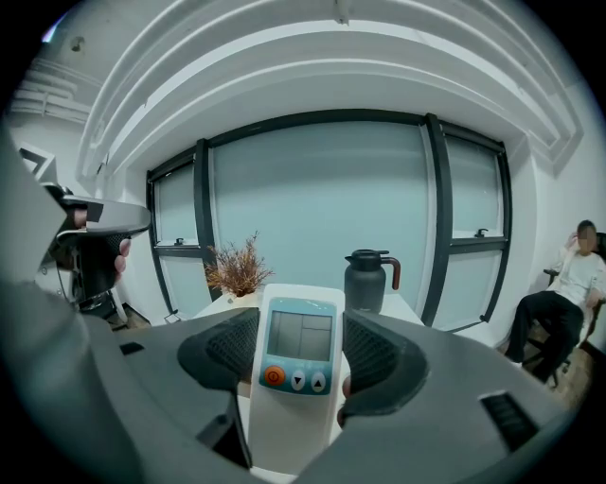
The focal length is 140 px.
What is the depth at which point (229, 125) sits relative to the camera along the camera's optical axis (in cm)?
75.7

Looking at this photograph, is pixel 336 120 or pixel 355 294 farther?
pixel 336 120

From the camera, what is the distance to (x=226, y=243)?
1.04 metres

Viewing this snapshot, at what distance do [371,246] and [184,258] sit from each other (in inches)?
61.25

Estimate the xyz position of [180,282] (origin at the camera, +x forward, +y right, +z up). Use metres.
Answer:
(1.169, -1.249, -0.429)

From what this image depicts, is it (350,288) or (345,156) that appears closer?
(350,288)

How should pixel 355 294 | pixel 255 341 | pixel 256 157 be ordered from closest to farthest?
1. pixel 255 341
2. pixel 355 294
3. pixel 256 157

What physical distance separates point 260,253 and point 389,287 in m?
0.94

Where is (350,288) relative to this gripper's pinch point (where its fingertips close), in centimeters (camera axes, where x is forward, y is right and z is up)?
(31.8, 16.0, -10.0)

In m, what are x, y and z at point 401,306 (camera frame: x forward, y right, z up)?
(0.444, 0.374, -0.250)

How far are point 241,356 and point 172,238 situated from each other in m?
1.63

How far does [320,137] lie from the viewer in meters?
0.81

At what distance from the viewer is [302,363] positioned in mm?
73

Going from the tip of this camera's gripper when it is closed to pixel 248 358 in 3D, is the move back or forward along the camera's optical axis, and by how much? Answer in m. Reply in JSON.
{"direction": "back", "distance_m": 0.033}

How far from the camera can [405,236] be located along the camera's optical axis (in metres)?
0.81

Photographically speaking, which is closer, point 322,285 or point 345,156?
point 345,156

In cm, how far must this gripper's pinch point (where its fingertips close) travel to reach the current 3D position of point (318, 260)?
84.0

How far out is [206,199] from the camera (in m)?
0.95

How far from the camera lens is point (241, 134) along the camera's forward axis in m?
0.84

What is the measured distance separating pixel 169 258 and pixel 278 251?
1205mm

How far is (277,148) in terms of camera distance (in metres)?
0.86

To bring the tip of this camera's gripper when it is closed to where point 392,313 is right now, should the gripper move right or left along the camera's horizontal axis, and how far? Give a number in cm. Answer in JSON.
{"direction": "right", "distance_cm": 32.3}

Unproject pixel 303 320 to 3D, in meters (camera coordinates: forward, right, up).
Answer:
(0.086, 0.001, -0.053)

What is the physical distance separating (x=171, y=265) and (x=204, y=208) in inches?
31.84

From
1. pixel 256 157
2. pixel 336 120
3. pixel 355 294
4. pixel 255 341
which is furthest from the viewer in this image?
pixel 256 157

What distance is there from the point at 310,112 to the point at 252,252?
36.29 inches

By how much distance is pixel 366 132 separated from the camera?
750 millimetres
